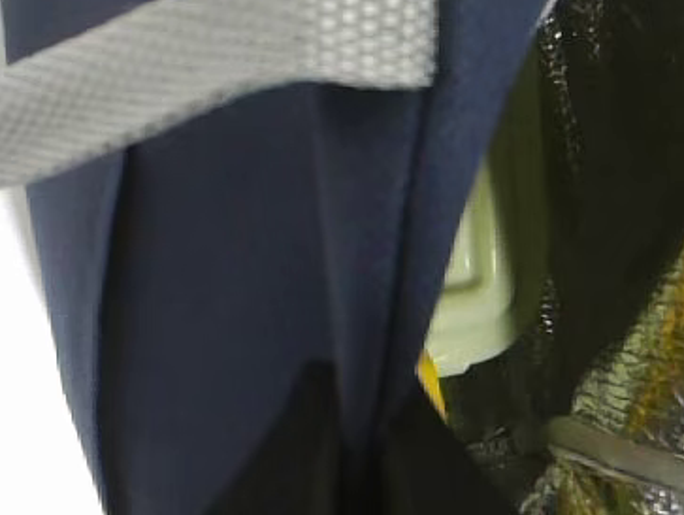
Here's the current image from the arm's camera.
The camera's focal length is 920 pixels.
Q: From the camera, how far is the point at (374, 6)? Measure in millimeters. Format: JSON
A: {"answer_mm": 98}
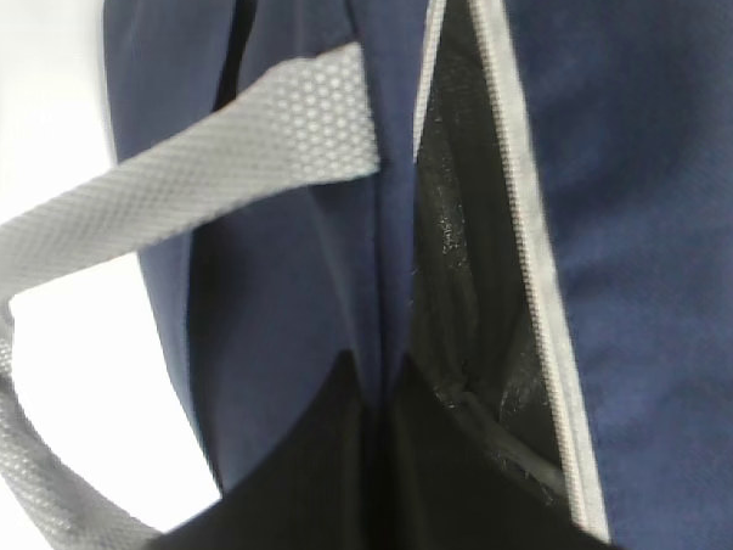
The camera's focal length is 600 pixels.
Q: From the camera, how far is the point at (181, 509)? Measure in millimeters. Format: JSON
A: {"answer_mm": 318}
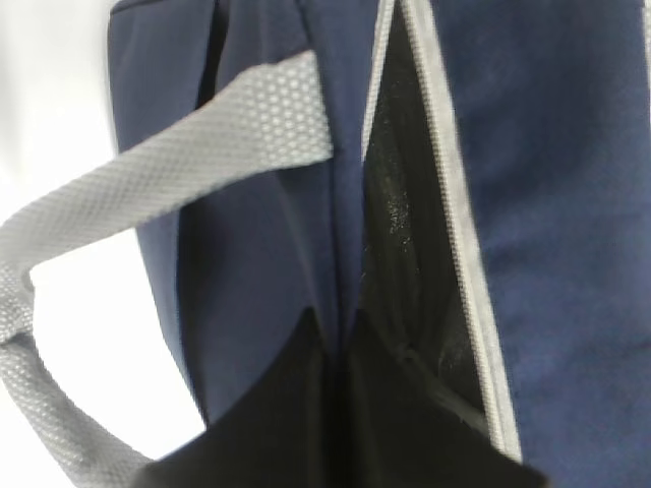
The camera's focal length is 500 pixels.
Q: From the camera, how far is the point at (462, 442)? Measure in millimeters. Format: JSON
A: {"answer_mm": 67}
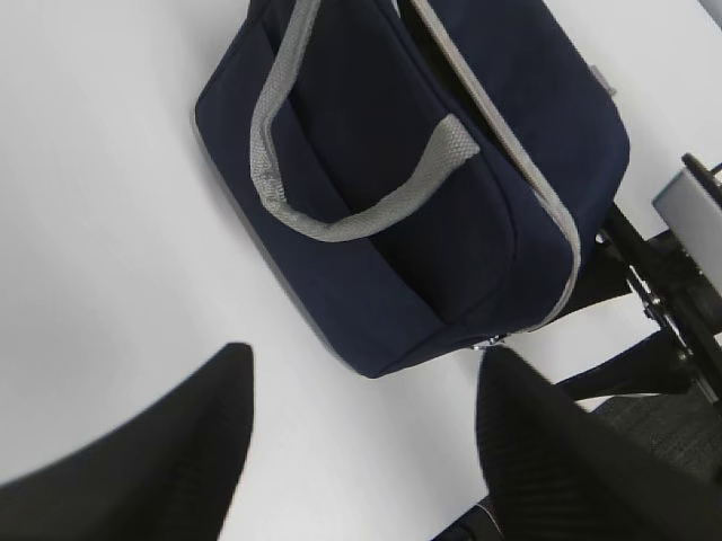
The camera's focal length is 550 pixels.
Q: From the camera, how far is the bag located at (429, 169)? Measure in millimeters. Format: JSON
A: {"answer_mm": 245}
